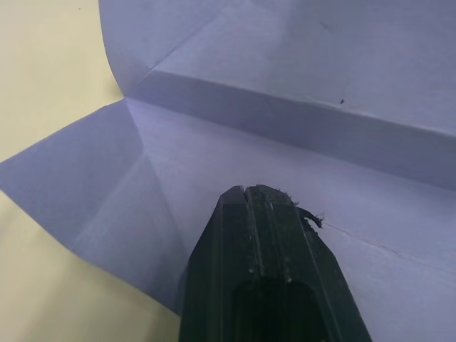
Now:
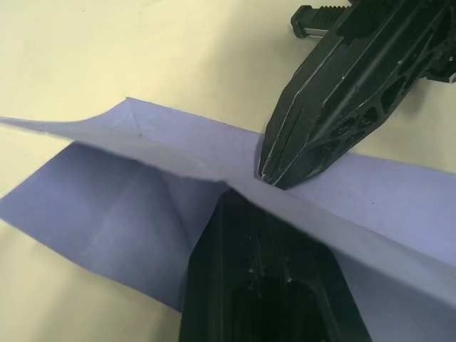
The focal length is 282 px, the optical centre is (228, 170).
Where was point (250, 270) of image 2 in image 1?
on the gripper
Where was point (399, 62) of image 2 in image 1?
moved
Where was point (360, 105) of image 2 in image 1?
moved
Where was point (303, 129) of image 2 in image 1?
moved
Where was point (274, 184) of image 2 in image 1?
moved
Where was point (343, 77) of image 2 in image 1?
moved
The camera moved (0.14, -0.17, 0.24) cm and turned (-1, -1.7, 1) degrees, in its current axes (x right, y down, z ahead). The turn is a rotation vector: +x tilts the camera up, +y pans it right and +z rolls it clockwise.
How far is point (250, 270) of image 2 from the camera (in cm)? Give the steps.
Match in image 1: it moves with the camera, so can't triangulate
Estimated depth ≈ 5.6 cm
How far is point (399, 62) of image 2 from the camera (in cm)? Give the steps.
Match in image 1: it moved, so can't triangulate
Estimated depth ≈ 7.5 cm
